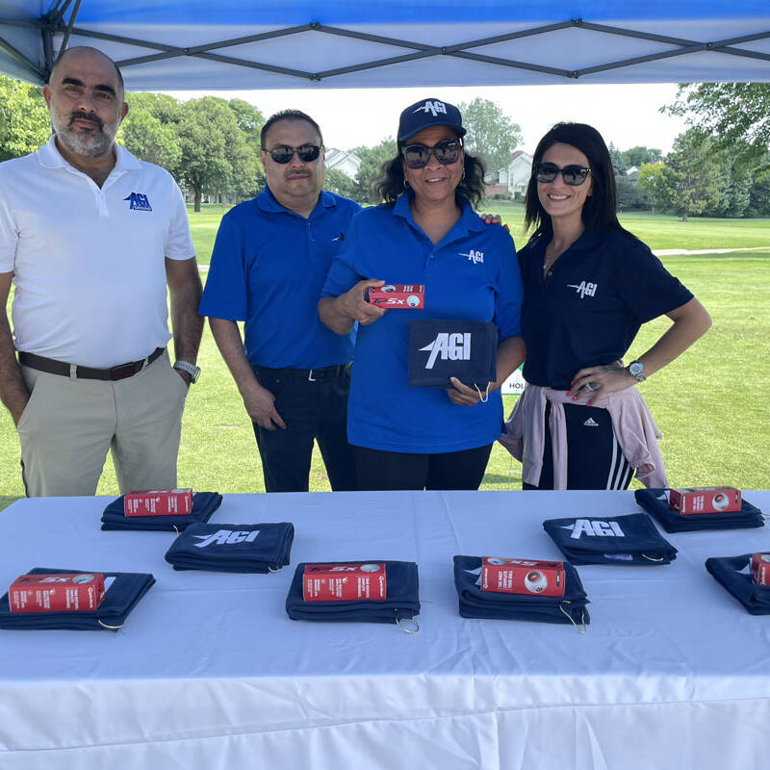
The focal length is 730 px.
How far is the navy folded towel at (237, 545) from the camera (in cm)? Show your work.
Edges: (166, 550), (291, 548)
Real span ≈ 26.4 cm
Apparent span = √((291 - 166)² + (550 - 548)²) = 125 px
Distance = focal length · real span / apparent span = 730 · 26.4 / 125 = 154.2 cm
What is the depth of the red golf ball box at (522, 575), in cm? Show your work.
Edges: (480, 574), (565, 580)
Real span ≈ 15.6 cm
Apparent span = √((565 - 480)² + (580 - 574)²) = 85 px
Distance = focal length · real span / apparent span = 730 · 15.6 / 85 = 134.0 cm
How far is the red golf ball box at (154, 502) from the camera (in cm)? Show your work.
Edges: (123, 504), (193, 502)
Real span ≈ 17.0 cm
Apparent span = √((193 - 123)² + (504 - 502)²) = 70 px
Distance = focal length · real span / apparent span = 730 · 17.0 / 70 = 177.3 cm
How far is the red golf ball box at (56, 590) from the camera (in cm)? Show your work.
Edges: (7, 593), (105, 591)
Real span ≈ 17.4 cm
Apparent span = √((105 - 7)² + (593 - 591)²) = 98 px
Distance = focal length · real span / apparent span = 730 · 17.4 / 98 = 129.6 cm
